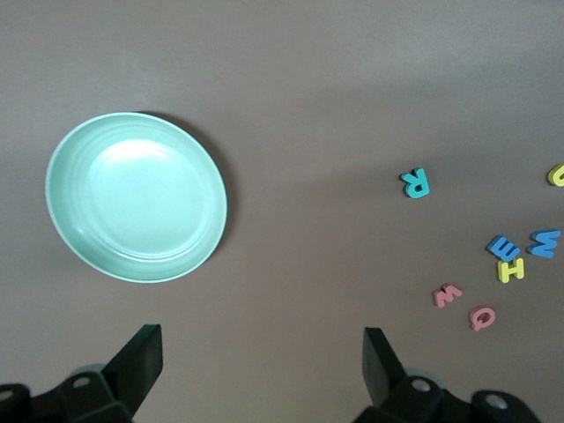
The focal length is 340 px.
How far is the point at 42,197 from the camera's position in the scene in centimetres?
40.2

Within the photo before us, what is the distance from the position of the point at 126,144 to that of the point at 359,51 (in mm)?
276

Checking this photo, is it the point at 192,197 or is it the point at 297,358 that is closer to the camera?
the point at 192,197

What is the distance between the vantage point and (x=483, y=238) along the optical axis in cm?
44.5

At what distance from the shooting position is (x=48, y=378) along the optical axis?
482 millimetres

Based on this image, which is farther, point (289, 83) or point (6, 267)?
point (6, 267)

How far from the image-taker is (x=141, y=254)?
0.420 m

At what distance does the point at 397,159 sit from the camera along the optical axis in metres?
0.406

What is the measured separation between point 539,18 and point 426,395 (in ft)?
1.443

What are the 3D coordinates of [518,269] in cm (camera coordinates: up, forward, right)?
(-7.2, 45.2, 31.3)

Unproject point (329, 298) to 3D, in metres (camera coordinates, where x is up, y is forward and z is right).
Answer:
(-0.112, 0.462, 0.060)

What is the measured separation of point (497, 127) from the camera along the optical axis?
0.399m

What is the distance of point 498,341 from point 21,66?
0.697m

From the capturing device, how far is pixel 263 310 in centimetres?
46.3

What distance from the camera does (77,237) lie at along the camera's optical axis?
40.0cm

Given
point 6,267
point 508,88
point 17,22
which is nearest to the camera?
point 17,22

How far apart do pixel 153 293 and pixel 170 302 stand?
25 mm
